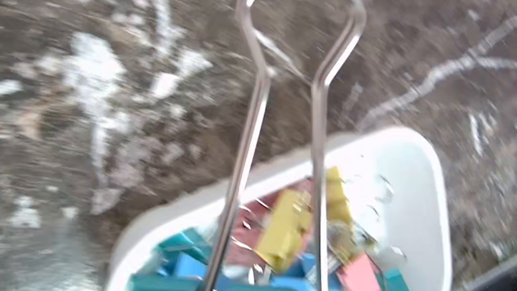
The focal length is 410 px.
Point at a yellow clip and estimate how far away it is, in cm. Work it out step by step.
Pixel: (284, 237)
Opposite edges: (270, 267), (303, 192)
Size in the image = sqrt((303 - 270)^2 + (267 - 192)^2) = 82 px
True size ≈ 5.4 cm
Distance = focal length * true size / size in the image = 410 * 5.4 / 82 = 27.0 cm
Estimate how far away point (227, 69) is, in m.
0.283
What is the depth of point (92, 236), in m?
0.259
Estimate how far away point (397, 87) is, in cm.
35.3
